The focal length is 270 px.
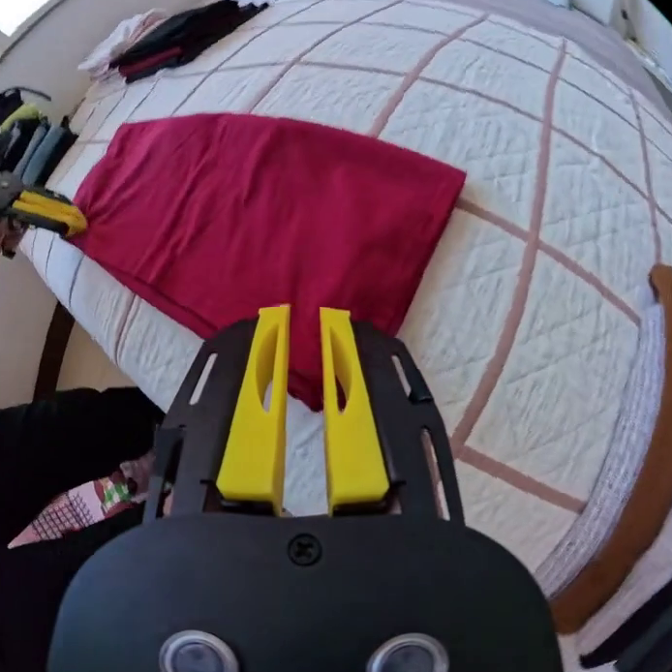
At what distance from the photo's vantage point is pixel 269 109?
0.889 ft

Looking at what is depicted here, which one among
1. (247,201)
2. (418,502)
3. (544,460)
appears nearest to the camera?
(418,502)

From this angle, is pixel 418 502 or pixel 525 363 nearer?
pixel 418 502

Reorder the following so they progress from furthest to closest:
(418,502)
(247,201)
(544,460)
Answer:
(247,201) > (544,460) > (418,502)

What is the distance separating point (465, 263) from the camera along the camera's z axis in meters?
0.205

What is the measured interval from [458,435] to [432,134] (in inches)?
11.29

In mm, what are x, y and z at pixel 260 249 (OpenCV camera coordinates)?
(-66, -78, 229)

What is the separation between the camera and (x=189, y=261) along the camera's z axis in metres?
0.243

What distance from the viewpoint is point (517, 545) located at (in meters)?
0.159

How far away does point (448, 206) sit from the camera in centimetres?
20.6

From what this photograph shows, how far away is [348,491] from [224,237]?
250mm

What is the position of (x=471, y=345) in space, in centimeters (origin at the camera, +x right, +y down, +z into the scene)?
(10.4, 0.6, 19.4)

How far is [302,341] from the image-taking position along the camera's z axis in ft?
0.696

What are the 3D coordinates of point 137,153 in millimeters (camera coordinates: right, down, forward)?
(-297, -286, 288)

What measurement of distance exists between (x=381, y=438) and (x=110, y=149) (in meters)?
0.574

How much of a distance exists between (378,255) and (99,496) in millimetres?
855

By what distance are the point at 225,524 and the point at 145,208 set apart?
368mm

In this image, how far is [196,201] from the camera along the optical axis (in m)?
0.254

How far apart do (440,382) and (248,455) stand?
0.165 meters

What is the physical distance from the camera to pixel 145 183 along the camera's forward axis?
27.3 centimetres

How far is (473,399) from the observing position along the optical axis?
0.188 metres

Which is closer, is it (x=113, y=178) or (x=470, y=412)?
(x=470, y=412)

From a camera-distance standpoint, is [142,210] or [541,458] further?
[142,210]
